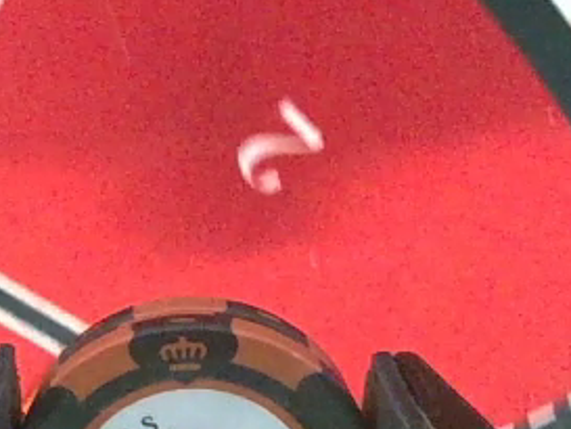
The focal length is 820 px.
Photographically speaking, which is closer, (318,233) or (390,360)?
(390,360)

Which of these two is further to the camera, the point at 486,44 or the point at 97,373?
the point at 486,44

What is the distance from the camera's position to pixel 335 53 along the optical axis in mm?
134

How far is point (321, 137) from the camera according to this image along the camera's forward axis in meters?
0.136

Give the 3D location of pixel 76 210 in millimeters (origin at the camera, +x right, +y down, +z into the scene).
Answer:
(-34, -1, 132)

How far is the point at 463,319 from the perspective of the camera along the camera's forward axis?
147 millimetres

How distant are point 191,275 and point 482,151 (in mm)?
52

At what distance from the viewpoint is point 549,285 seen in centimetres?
14.8

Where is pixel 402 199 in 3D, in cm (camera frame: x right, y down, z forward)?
(1.9, -0.3, 14.1)

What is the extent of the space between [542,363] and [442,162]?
3.9 cm

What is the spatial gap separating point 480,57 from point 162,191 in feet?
0.186

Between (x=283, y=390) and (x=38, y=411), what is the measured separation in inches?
1.02

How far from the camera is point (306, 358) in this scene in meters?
0.088

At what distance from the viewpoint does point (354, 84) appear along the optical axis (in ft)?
0.444

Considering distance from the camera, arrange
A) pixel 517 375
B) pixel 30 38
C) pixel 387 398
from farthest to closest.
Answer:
pixel 517 375 > pixel 30 38 > pixel 387 398

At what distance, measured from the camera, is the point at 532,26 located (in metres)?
0.138

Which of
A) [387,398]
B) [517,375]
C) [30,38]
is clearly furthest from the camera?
[517,375]

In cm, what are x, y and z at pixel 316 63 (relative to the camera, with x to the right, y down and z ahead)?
(0.5, -2.5, 13.4)

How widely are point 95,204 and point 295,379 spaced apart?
5.8 centimetres

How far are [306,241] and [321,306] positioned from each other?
0.45 inches

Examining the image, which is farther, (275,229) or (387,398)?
(275,229)

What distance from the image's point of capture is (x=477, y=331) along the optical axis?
0.485ft

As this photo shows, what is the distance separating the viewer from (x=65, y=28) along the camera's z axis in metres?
0.126
